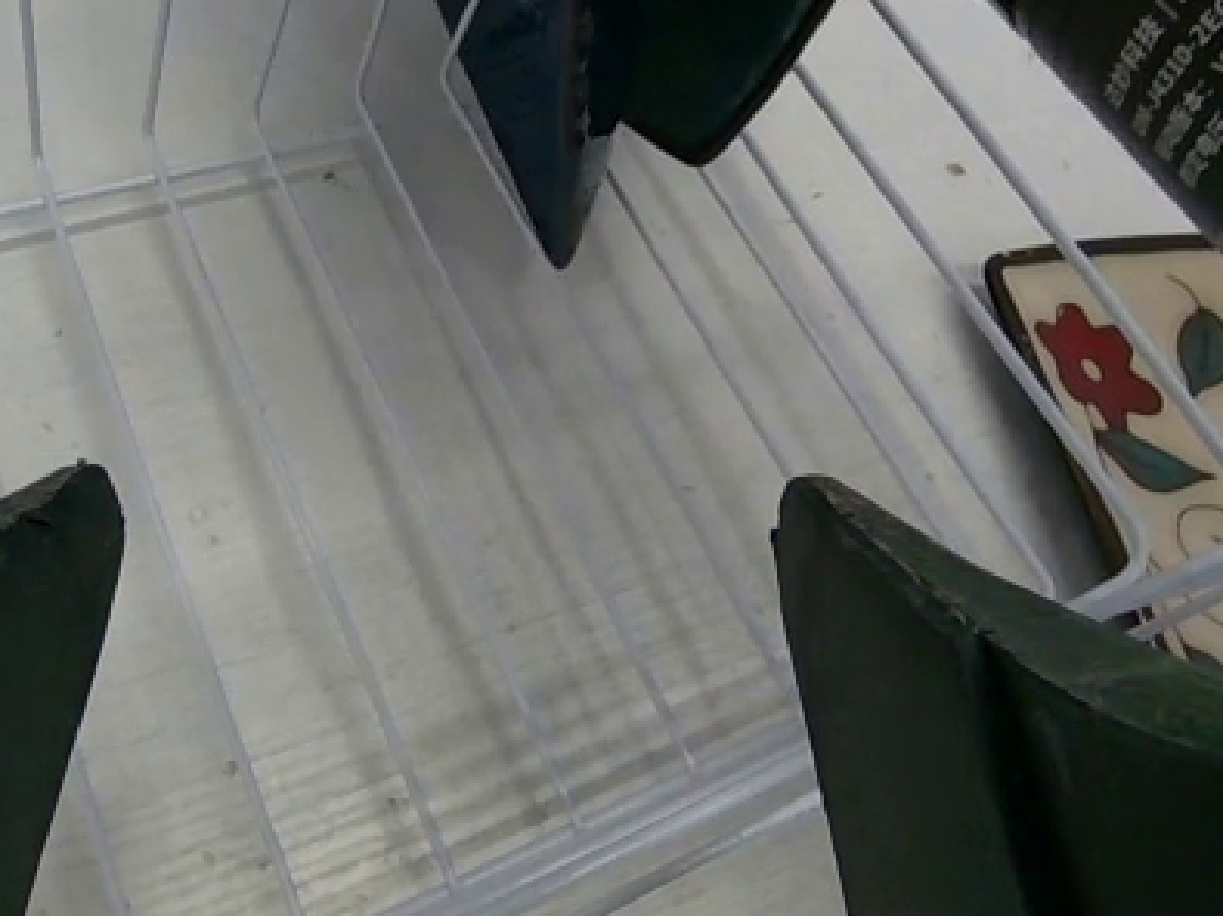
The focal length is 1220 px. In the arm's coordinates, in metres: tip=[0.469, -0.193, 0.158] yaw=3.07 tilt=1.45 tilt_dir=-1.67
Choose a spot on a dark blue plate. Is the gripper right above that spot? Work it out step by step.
Dark blue plate: at (614, 20)
Spot straight below the gripper: (324, 781)
Gap right in the image: about 0.040 m
Gap up in the image: about 0.137 m
Image right, in the arm's axes = (cos(yaw), sin(yaw)) = (cos(3.07), sin(3.07)) = (-0.997, 0.072)
Image up, in the arm's axes = (-sin(yaw), cos(yaw)) = (-0.072, -0.997)
Move = gap right * image right + gap up * image up = 0.040 * (-0.997, 0.072) + 0.137 * (-0.072, -0.997) = (-0.050, -0.134) m
Target = tip + move = (0.469, -0.193) + (-0.050, -0.134) = (0.419, -0.327) m
Length of the move = sqrt((-0.050)^2 + (-0.134)^2) = 0.143 m
Lined up (within 0.02 m)? 0.143 >= 0.02, so no
